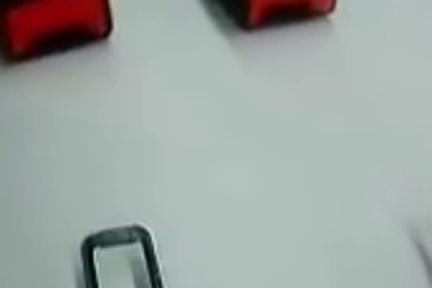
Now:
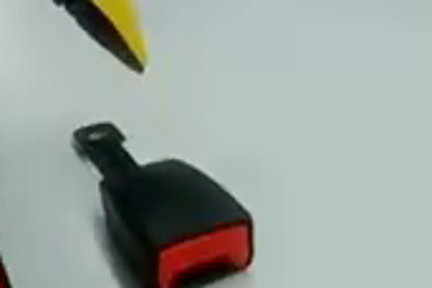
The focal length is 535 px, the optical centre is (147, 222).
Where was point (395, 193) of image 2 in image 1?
out of view
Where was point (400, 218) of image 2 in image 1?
out of view
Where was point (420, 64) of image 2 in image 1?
out of view
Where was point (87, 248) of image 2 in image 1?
out of view
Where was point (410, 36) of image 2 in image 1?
out of view
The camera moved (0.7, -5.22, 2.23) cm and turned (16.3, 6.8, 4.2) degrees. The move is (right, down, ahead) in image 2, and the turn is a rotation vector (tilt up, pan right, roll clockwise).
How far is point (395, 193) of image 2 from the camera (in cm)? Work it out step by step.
Match in image 1: out of view, so can't triangulate
Depth ≈ 26.6 cm
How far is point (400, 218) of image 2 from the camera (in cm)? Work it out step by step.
Match in image 1: out of view, so can't triangulate
Depth ≈ 24.9 cm
